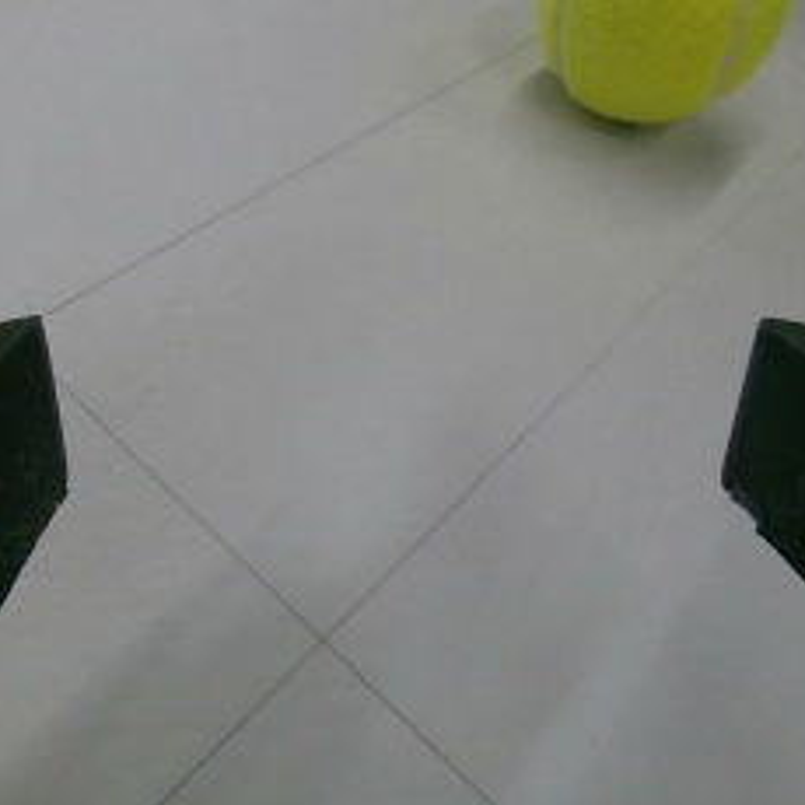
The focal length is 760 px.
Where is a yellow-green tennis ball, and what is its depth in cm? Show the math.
Pixel: (649, 57)
Edges: (547, 61), (761, 61)
Span in the image = 761 - 547 = 214 px
Real span: about 5.6 cm
Depth = focal length * real span / span in the image = 760 * 5.6 / 214 = 19.9 cm
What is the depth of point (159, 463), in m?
0.142
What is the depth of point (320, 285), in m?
0.174
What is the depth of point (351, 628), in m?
0.127
